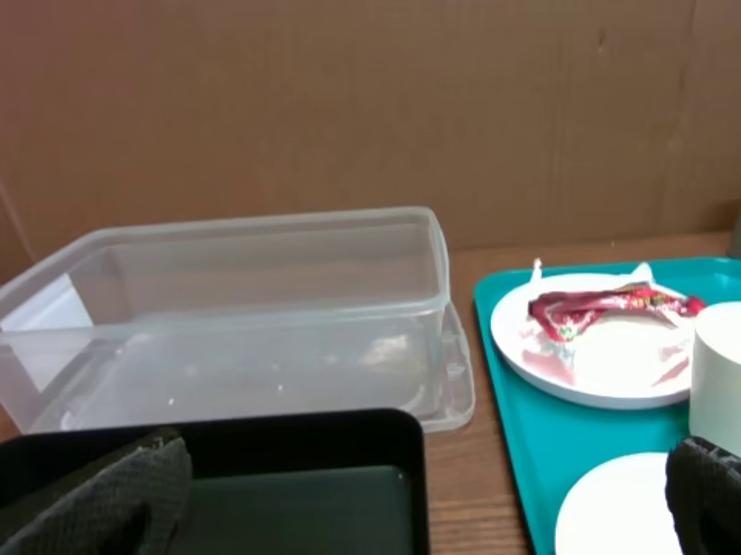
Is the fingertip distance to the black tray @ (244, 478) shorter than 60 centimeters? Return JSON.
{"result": true}
